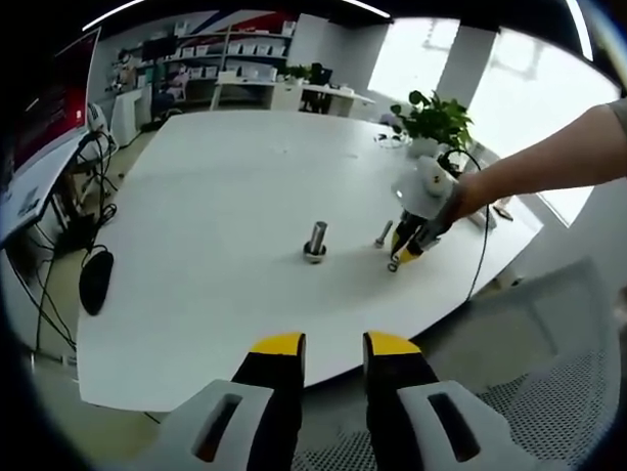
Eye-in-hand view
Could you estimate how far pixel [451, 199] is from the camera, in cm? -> 24.2 centimeters
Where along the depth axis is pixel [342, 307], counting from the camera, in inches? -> 11.7 inches
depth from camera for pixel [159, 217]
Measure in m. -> 0.351 meters
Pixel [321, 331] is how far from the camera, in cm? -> 26.5 centimeters
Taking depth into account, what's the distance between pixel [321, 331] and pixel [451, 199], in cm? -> 24.6 centimeters
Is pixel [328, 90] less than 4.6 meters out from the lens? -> yes
